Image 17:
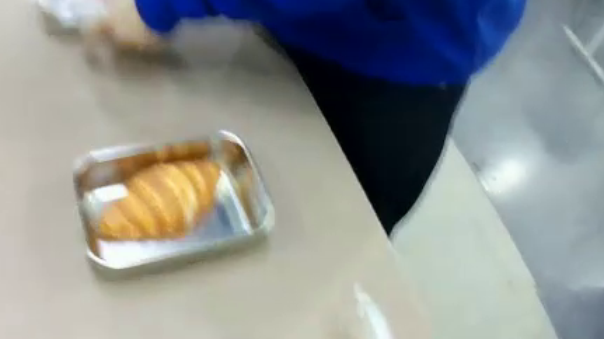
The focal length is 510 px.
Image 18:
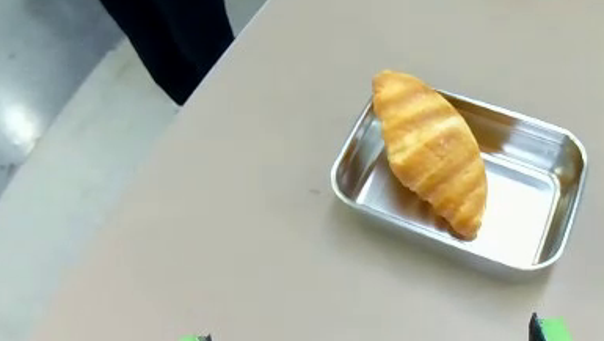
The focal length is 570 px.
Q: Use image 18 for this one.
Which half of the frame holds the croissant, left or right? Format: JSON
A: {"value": "right"}
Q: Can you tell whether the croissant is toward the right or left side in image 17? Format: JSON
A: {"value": "left"}
